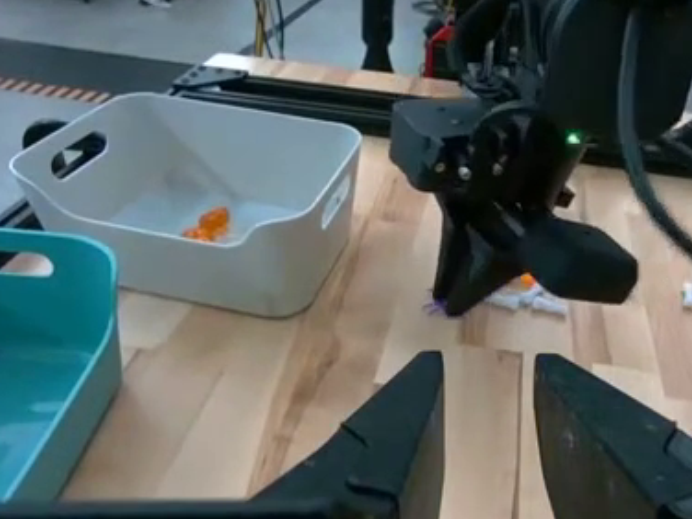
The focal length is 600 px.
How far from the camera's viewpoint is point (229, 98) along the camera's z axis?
2.111ft

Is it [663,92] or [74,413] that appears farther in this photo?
[74,413]

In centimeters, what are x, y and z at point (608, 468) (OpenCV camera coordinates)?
(3.2, 2.5, 6.8)

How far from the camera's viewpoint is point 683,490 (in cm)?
5.5

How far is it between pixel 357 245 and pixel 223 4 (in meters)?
3.838

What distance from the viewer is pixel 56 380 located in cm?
35.7

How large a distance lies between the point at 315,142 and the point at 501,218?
0.598ft

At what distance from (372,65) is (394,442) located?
288.4 centimetres

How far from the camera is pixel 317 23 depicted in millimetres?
3569

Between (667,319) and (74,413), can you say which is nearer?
(74,413)

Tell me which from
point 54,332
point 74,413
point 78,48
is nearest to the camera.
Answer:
point 74,413

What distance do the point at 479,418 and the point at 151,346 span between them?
20.1 centimetres

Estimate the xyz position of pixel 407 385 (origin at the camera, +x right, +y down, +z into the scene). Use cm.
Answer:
(0.9, 1.9, 8.9)

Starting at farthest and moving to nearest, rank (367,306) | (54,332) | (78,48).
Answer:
(78,48) → (367,306) → (54,332)

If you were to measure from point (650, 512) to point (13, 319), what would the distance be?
14.81 inches

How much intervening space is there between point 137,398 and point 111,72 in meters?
2.997

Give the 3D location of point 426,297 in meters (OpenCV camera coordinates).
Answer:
(0.057, 0.026, 0.413)

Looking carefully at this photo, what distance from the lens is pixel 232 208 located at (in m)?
0.497

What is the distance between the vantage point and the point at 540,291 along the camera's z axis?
410 millimetres

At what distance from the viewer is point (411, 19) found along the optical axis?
3.407 metres

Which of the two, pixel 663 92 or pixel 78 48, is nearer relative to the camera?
pixel 663 92

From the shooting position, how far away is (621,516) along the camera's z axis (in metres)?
0.064

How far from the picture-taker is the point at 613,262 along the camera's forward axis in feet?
0.922
